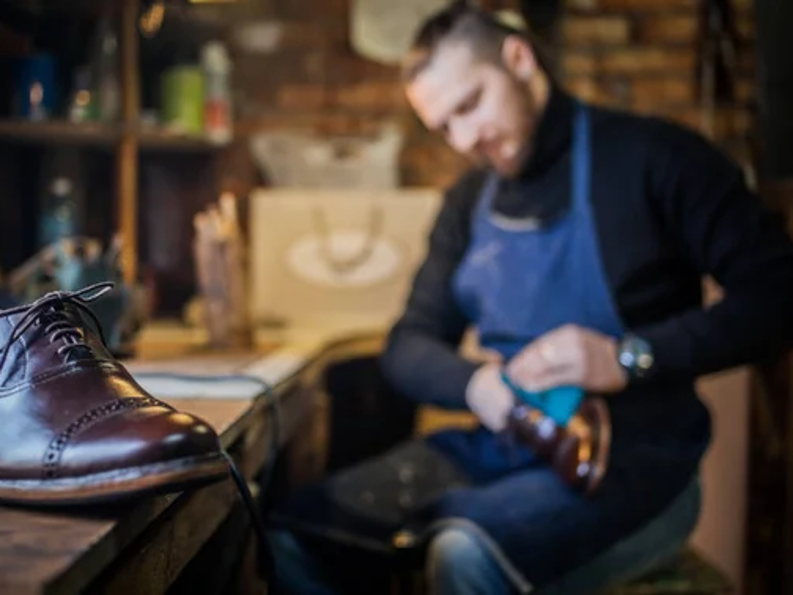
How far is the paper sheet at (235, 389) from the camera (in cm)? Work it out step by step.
Opposite edges: (137, 381), (305, 361)
Real span ≈ 26.1 cm
Span in the image = √((305 - 137)² + (381 - 361)²) = 169 px
Focal length ≈ 910 px
Distance from the camera = focal length × real span / span in the image = 910 × 26.1 / 169 = 140.5 cm
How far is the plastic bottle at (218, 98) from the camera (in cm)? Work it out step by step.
Opposite edges: (214, 40), (220, 142)
Real span ≈ 28.7 cm
Span in the image = √((220 - 214)² + (142 - 40)²) = 102 px
Distance from the camera = focal length × real span / span in the image = 910 × 28.7 / 102 = 256.0 cm
